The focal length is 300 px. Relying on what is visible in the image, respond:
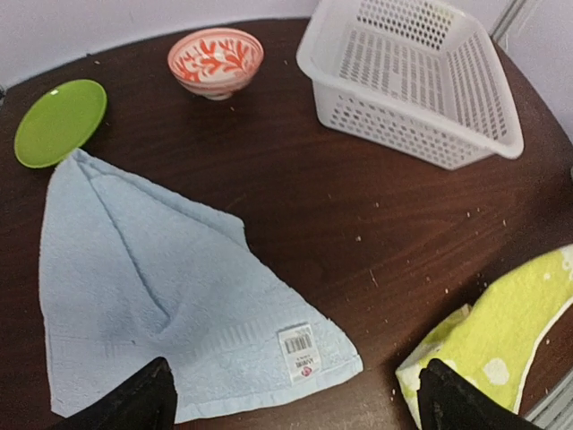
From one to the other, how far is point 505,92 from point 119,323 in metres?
0.50

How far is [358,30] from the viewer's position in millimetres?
456

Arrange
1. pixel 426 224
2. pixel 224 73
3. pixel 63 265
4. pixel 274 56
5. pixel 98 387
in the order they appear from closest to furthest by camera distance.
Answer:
pixel 98 387 → pixel 63 265 → pixel 426 224 → pixel 224 73 → pixel 274 56

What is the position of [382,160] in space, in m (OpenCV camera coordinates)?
(0.108, -0.077, 0.351)

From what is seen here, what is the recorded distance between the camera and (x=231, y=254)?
25.4 cm

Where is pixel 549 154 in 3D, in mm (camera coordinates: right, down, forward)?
(488, -132, 423)

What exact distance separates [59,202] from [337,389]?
342 mm

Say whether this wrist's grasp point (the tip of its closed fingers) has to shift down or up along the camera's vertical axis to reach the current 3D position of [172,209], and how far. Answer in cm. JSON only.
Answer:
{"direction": "up", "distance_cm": 6.7}

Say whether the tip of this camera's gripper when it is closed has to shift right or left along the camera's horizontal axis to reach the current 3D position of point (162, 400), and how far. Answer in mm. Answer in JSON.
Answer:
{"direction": "left", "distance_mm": 46}

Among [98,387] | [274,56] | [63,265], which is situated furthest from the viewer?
[274,56]

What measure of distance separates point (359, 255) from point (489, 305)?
150 mm

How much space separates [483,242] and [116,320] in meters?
0.41

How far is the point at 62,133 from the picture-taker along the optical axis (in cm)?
30.6

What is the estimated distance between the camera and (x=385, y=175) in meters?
0.34

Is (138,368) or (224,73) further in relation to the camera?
(224,73)

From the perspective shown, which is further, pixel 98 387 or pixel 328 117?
pixel 328 117

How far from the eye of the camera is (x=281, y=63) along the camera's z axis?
0.40 meters

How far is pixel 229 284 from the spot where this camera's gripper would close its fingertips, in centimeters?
15.7

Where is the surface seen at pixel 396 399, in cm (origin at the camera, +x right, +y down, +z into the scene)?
(9.9, 17.1, 24.8)

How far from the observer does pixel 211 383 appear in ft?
0.72

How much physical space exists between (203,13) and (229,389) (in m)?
0.55

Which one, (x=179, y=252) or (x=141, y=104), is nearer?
(x=179, y=252)

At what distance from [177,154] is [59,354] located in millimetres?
252

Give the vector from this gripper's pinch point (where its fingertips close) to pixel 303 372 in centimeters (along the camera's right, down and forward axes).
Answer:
(0.7, 7.3, 14.2)

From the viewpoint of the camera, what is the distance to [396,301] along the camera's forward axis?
28.7 cm

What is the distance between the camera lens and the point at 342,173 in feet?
1.10

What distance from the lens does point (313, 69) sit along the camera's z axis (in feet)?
0.83
